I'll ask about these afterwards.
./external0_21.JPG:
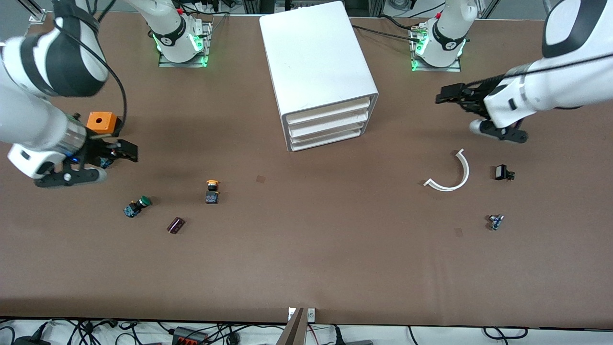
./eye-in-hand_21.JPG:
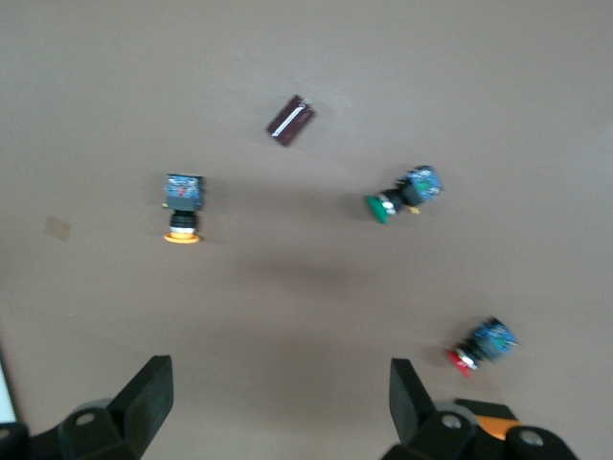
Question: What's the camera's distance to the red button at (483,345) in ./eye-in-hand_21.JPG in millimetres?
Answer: 454 mm

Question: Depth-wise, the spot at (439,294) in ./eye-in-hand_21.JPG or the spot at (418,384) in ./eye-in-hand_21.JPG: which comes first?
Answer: the spot at (418,384) in ./eye-in-hand_21.JPG

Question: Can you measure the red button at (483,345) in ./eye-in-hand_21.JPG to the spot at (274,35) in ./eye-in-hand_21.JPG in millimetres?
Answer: 438 mm

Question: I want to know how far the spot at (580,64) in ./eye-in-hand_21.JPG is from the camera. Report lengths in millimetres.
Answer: 403 mm

